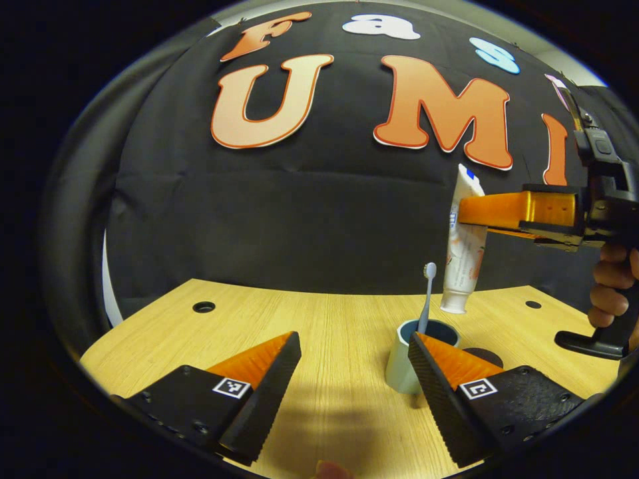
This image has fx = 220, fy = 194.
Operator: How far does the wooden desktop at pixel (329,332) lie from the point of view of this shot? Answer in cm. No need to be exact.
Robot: 35 cm
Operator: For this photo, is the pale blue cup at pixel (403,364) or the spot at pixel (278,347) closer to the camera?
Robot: the spot at pixel (278,347)
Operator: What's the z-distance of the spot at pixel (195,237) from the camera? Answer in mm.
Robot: 531 mm
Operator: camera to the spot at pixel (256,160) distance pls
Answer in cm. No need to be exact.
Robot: 47 cm
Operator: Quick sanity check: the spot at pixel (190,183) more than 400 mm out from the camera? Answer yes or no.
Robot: yes
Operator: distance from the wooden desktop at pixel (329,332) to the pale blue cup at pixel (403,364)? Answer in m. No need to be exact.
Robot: 0.18 m
